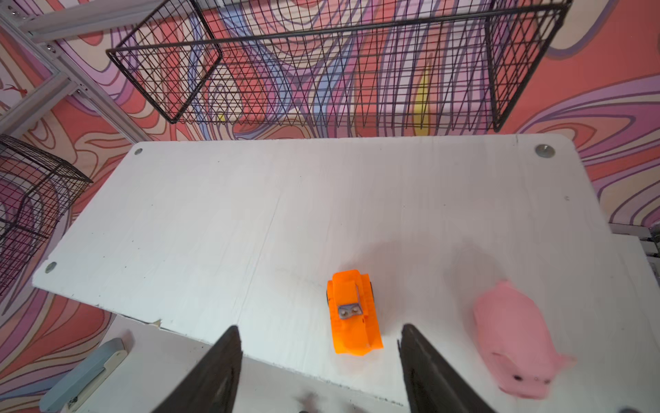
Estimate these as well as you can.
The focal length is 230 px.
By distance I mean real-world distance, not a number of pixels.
point-to-point distance point (x=221, y=96)–point (x=592, y=372) ... 0.607 meters
depth to point (x=321, y=70) ... 0.403 meters
point (x=111, y=168) depth (from camera) ... 0.625 meters
estimated depth of point (x=349, y=17) ... 0.332 meters
depth to point (x=272, y=107) ... 0.493 meters
depth reading for point (x=221, y=96) ... 0.507 meters
point (x=592, y=372) z-depth ... 0.119 meters
